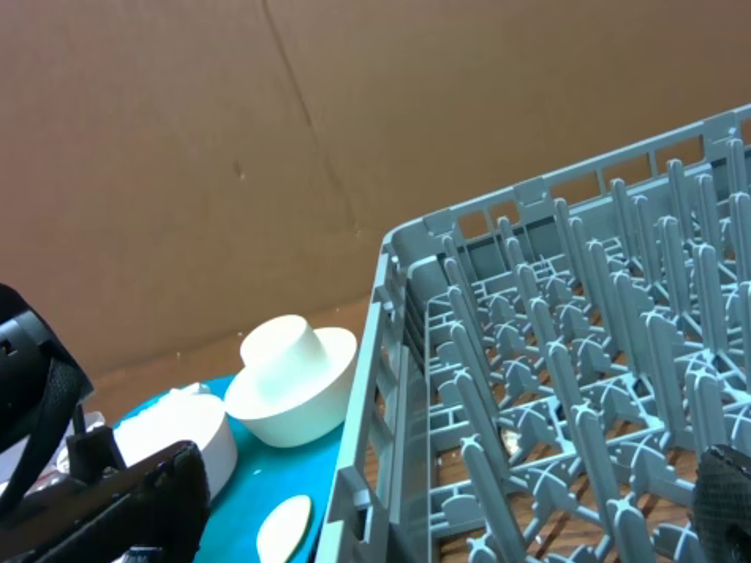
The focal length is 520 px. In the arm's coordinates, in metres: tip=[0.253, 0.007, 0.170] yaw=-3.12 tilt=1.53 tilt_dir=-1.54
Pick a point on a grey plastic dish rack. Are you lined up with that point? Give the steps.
Grey plastic dish rack: at (704, 260)
Spot straight below the gripper: below the image
Gap right in the image ≈ 0.130 m
Gap up in the image ≈ 0.219 m
Image right, in the arm's axes = (cos(yaw), sin(yaw)) = (cos(-3.12), sin(-3.12)) = (-1.000, -0.022)
Image up, in the arm's axes = (-sin(yaw), cos(yaw)) = (0.022, -1.000)
Move = gap right × image right + gap up × image up = 0.130 × (-1.000, -0.022) + 0.219 × (0.022, -1.000) = (-0.125, -0.222) m
New position = tip + move = (0.253, 0.007) + (-0.125, -0.222) = (0.128, -0.215) m
Length of the move = √((-0.125)² + (-0.222)²) = 0.255 m
Lined up (within 0.02 m)? 0.255 ≥ 0.02, so no
